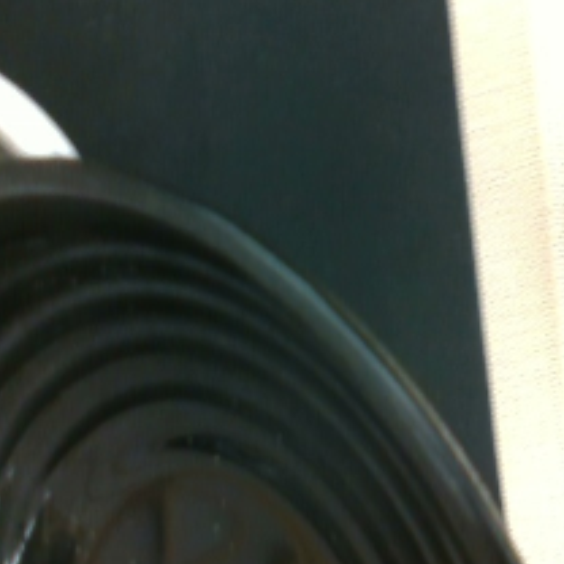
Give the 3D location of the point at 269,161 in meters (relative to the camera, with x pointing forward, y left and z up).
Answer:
(0.379, 0.007, 0.046)

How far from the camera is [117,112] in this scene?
383mm

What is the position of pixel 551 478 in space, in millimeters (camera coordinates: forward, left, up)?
(379, -153, -74)

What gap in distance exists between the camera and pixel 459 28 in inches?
14.55

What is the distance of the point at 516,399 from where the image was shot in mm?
378

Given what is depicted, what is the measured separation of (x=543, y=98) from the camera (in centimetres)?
36.9

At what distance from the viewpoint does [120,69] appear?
382 millimetres

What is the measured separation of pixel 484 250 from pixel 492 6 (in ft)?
0.293

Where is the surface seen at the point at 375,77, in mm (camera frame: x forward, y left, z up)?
(373, -52, 76)

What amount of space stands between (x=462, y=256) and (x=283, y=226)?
0.102 meters

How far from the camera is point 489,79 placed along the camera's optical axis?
14.57 inches

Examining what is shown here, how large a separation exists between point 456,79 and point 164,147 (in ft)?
0.547

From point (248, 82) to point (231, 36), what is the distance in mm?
19

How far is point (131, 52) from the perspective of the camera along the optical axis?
38.2 cm

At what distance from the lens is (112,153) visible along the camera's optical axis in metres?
0.385

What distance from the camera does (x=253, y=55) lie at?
0.376 m

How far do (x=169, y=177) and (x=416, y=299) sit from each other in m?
0.149
